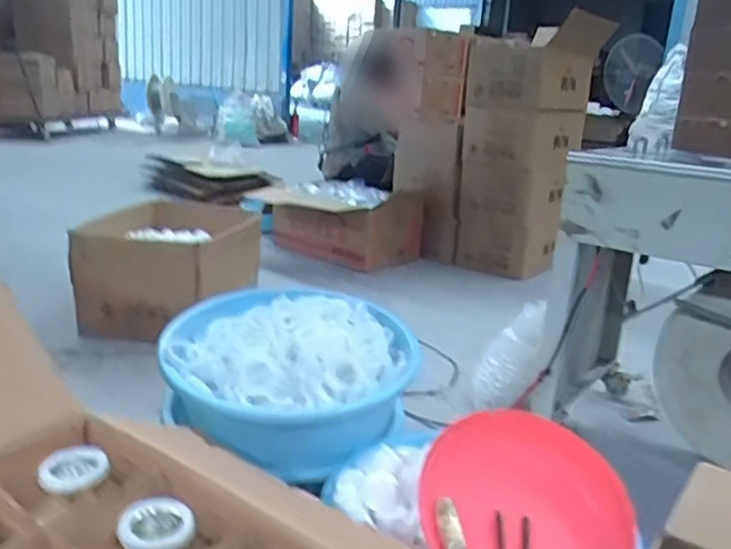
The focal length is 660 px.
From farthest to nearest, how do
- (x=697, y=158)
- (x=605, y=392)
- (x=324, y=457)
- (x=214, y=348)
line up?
(x=605, y=392) > (x=697, y=158) > (x=214, y=348) > (x=324, y=457)

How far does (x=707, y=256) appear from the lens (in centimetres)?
135.3

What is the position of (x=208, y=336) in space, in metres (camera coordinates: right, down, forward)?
(-0.230, 0.090, 0.964)

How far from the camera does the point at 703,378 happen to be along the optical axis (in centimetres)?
148.6

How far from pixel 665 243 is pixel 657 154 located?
194 millimetres

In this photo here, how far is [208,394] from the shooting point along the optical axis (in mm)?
830

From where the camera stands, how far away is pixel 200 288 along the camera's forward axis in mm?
1997

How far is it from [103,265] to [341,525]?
158.9 centimetres

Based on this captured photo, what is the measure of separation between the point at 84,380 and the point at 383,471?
136.0 cm

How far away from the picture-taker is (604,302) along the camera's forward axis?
5.501 feet

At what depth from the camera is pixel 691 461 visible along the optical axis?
167.4cm

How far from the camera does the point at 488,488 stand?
2.366ft

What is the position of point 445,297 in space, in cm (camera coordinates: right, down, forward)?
(34.1, 9.8, 280.1)

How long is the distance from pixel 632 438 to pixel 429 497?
3.986 ft

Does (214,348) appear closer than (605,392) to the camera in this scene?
Yes

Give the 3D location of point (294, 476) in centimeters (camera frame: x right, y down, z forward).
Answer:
(-9.1, 26.0, 84.5)

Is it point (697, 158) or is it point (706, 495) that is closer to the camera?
point (706, 495)

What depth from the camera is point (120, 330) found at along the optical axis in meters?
2.102

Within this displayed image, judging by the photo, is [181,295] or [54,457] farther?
[181,295]

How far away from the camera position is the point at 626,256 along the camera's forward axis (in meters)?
1.464

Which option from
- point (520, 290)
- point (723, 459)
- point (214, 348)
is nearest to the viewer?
point (214, 348)

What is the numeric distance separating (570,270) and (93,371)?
133.7cm

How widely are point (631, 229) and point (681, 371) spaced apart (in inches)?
14.68
